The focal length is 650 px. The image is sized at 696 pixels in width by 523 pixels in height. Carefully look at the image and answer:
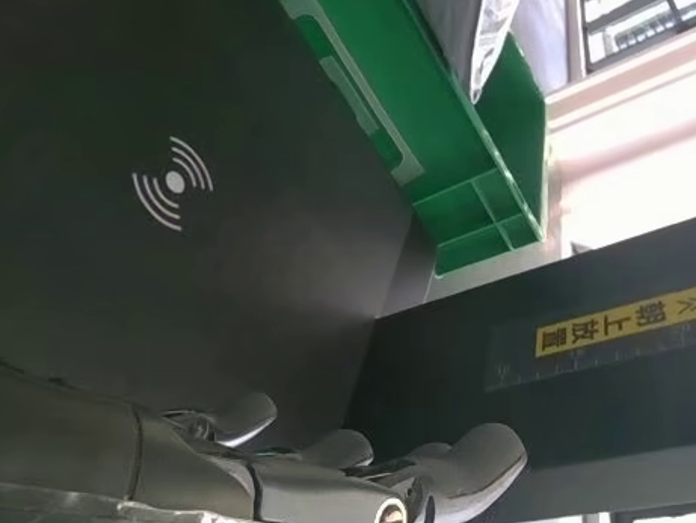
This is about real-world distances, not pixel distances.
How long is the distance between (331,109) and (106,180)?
0.766 ft

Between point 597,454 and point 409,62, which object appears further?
point 409,62

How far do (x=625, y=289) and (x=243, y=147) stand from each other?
0.724ft

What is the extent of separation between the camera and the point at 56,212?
0.26m

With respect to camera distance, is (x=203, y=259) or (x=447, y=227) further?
(x=447, y=227)

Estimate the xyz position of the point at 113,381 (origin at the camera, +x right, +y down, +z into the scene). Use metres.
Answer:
(-0.092, 0.047, 0.254)

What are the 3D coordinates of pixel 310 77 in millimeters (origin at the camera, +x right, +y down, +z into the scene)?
(-27, -133, 477)

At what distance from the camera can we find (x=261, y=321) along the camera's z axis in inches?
13.35

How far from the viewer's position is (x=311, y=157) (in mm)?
440

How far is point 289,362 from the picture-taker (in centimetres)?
34.5

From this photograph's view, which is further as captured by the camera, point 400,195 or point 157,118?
point 400,195

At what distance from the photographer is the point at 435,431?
317 mm

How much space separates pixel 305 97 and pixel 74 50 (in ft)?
0.63

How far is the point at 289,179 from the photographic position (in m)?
0.41

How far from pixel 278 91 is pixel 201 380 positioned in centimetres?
21.9

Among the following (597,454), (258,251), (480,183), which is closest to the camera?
(597,454)

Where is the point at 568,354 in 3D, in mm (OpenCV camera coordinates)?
(104, 44, 305)

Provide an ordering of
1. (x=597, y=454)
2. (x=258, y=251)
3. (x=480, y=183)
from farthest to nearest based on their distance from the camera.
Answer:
1. (x=480, y=183)
2. (x=258, y=251)
3. (x=597, y=454)

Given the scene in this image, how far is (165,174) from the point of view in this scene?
12.51 inches

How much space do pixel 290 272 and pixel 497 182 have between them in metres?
0.21

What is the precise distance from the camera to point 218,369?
302 mm

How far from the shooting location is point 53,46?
288 mm

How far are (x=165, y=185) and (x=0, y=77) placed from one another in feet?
0.27
